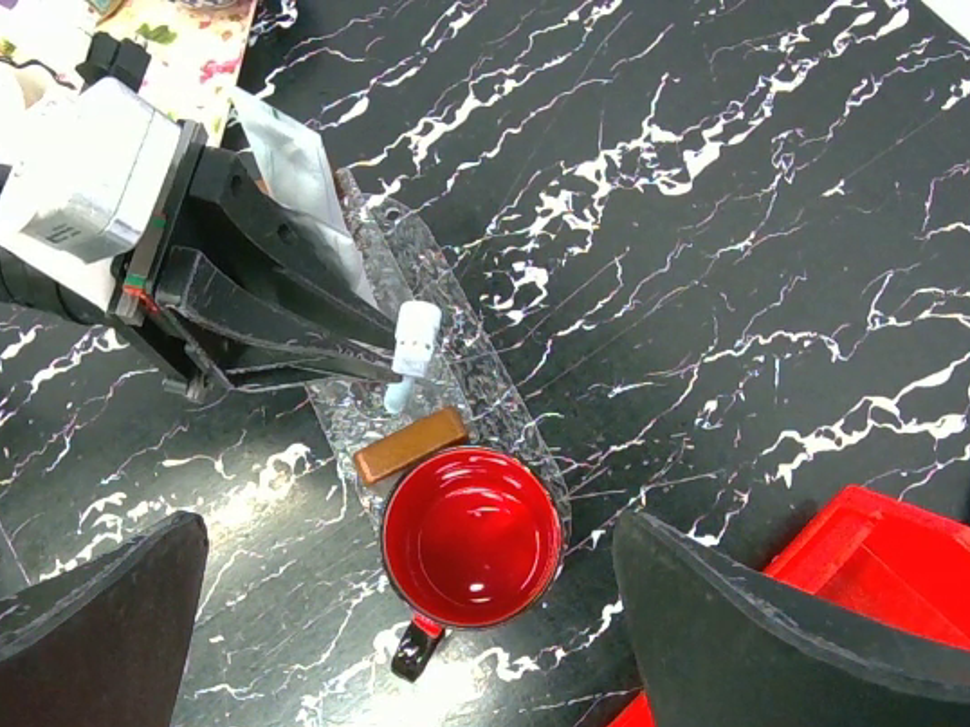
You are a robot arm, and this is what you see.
From the tips of the fingers, how far forward along the approach axis is the toothbrush at 410,341 (inches)?
6.0 inches
